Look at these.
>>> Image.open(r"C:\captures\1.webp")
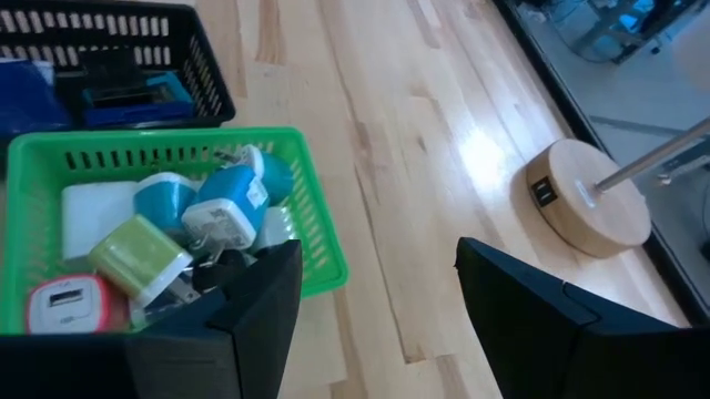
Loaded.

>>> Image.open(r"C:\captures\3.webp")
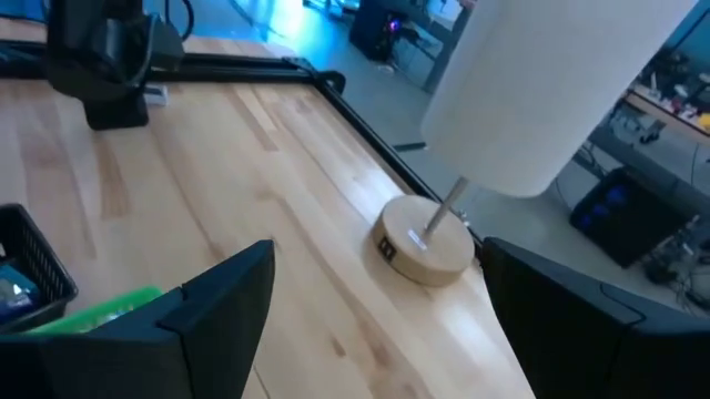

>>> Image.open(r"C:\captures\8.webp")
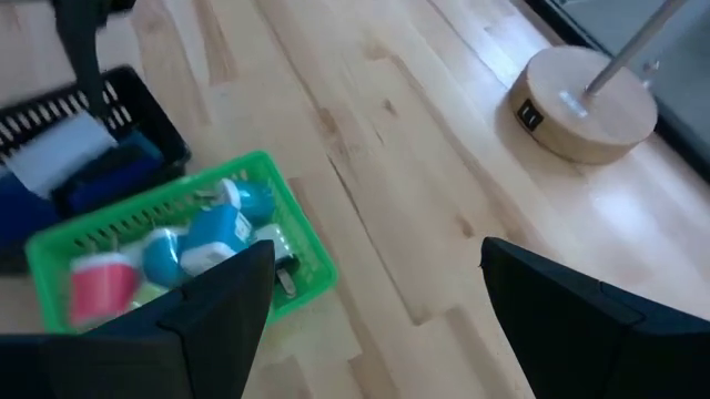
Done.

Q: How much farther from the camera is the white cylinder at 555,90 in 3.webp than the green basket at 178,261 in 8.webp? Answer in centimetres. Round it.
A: 7 cm
